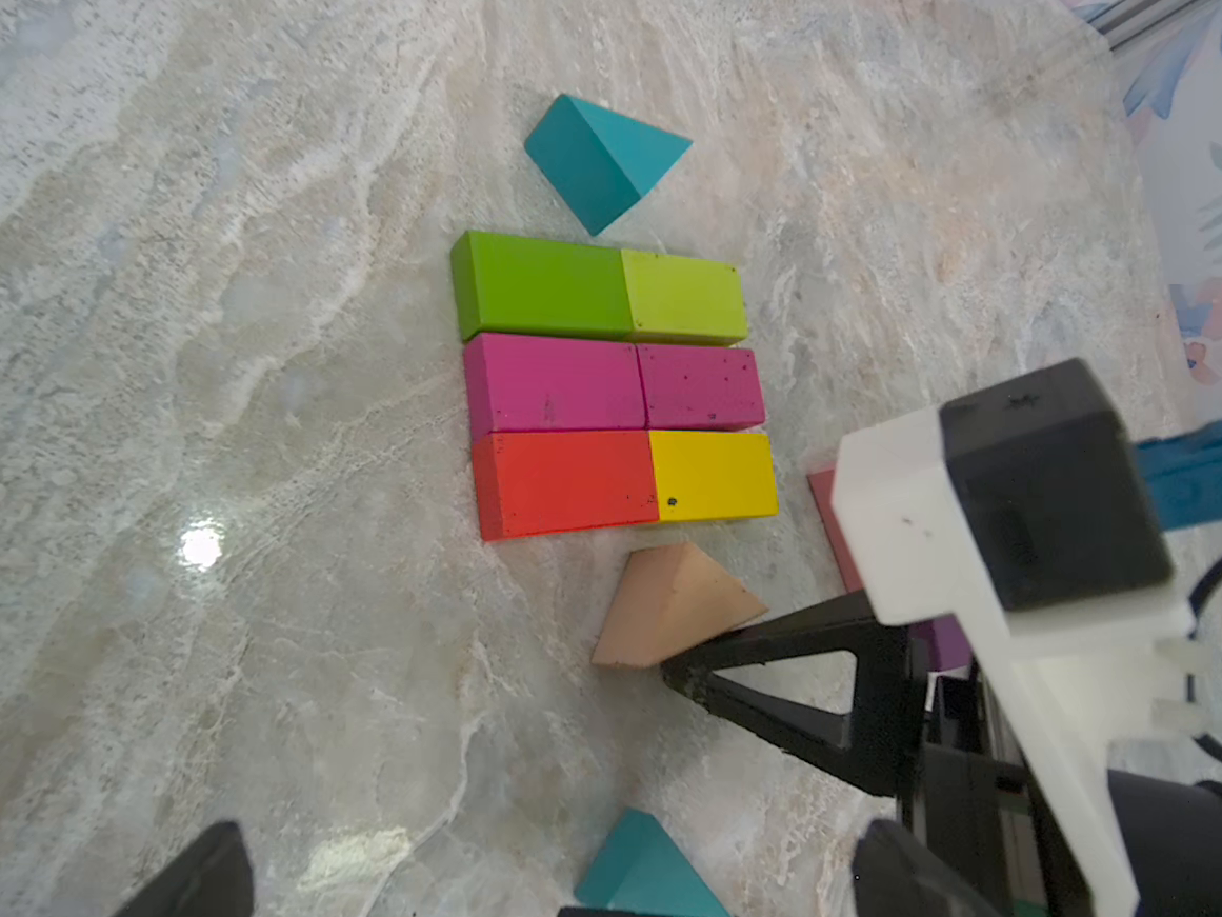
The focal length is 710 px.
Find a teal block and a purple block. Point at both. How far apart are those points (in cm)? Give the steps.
Teal block: pixel (604, 157), depth ≈ 24.0 cm
Purple block: pixel (541, 385), depth ≈ 22.1 cm
Offset across the image ≈ 7.7 cm
Depth offset = 24.0 - 22.1 = 1.9 cm
Straight-line distance = sqrt(offset across the image^2 + depth offset^2) = sqrt(7.7^2 + 1.9^2) = 7.9 cm
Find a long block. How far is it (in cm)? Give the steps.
Position in the image: (555, 481)
Edges: (559, 432), (571, 530)
Size in pixels = sqrt((571 - 559)^2 + (530 - 432)^2) = 99 px
Physical size ≈ 2.9 cm
Depth = focal length * physical size / size in pixels = 710 * 2.9 / 99 = 20.8 cm
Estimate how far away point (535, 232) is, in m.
0.25
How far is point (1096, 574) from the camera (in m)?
0.12
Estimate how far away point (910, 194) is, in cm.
40.2
